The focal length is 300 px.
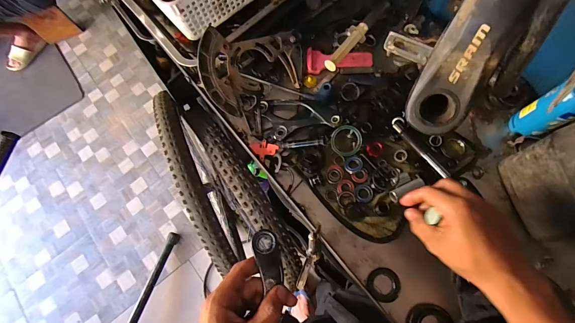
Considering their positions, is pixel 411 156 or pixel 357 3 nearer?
pixel 411 156

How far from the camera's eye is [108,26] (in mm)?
1695

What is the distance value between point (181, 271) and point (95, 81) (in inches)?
42.80

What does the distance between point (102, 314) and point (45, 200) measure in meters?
0.624

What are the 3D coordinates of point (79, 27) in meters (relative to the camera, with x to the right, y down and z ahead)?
(-1.137, -0.733, 1.665)

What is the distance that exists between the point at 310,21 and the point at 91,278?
1.412 m

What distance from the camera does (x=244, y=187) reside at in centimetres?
71.6

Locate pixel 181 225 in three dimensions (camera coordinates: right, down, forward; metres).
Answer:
(-0.478, 0.288, 1.368)

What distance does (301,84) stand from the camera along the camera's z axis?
0.553 meters

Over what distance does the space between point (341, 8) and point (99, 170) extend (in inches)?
55.36

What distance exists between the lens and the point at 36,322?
1.270 metres

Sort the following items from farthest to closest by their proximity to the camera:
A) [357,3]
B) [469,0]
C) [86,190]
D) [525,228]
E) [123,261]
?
1. [86,190]
2. [123,261]
3. [357,3]
4. [525,228]
5. [469,0]

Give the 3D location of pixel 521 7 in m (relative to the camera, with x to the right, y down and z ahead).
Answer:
(0.147, -0.097, 0.191)

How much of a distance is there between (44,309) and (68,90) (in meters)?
1.090

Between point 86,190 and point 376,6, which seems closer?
point 376,6

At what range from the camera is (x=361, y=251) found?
47.6 centimetres

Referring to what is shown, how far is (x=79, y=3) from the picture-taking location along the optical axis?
1.708 m

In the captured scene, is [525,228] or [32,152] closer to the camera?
[525,228]

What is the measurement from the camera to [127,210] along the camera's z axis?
140.9cm

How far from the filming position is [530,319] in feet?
0.954

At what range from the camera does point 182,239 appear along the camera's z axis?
1347 mm

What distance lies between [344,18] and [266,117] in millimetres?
246

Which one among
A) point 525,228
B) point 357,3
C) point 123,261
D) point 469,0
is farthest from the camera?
point 123,261
